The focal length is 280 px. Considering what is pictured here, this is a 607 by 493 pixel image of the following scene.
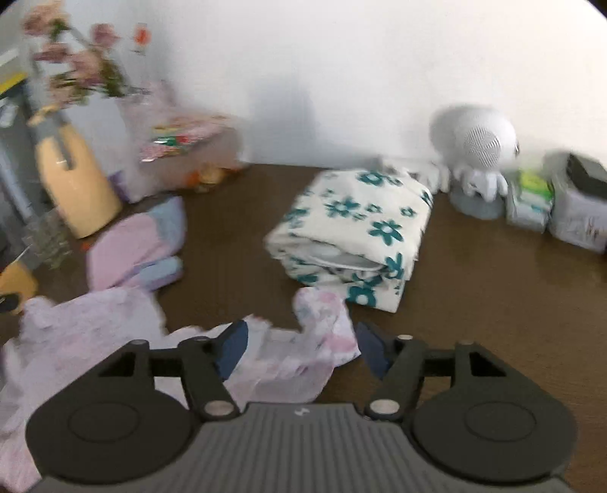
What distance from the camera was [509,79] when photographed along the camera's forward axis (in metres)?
0.231

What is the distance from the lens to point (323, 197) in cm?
22.9

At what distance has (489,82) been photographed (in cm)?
25.3

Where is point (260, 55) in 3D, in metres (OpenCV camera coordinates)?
(-0.077, -0.359, 0.408)

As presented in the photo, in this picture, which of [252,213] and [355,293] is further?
[252,213]

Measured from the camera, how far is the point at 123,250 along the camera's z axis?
0.308 meters

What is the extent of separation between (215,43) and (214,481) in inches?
24.41

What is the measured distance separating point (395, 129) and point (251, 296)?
331 millimetres

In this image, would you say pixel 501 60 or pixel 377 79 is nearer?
pixel 501 60

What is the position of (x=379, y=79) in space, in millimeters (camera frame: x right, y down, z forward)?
(111, -260, 343)

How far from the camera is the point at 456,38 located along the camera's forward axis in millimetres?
236

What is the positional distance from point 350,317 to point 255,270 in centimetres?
10.3

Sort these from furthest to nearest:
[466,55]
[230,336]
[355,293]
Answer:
[466,55], [355,293], [230,336]

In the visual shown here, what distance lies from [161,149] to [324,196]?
306 millimetres

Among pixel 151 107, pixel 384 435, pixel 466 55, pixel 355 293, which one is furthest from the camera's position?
pixel 151 107

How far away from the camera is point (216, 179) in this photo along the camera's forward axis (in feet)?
1.365

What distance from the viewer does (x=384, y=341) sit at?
95 millimetres

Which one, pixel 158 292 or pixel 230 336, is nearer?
pixel 230 336

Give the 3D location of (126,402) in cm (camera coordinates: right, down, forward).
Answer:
(-4.1, 3.4, 5.1)

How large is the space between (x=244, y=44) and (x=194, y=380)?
0.542 metres

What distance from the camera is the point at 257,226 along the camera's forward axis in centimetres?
31.1

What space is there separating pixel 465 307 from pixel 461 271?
0.036 meters

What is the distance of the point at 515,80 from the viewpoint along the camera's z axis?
0.743ft
